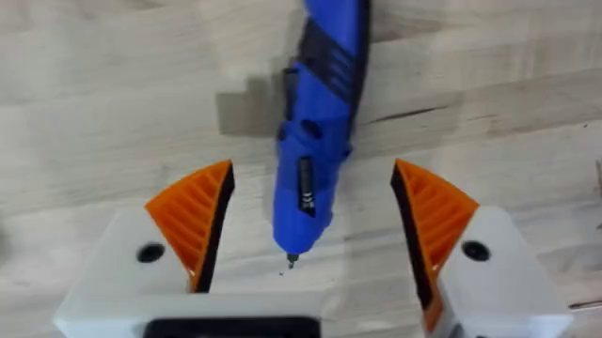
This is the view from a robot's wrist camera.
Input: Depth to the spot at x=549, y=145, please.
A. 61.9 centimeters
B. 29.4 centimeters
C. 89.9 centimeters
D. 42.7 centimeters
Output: B
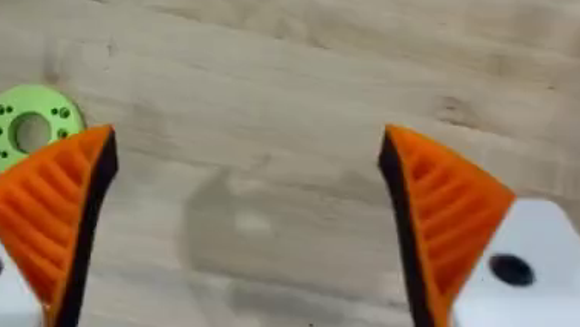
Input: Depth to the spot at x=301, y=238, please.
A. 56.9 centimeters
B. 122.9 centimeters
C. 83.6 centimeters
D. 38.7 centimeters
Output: A
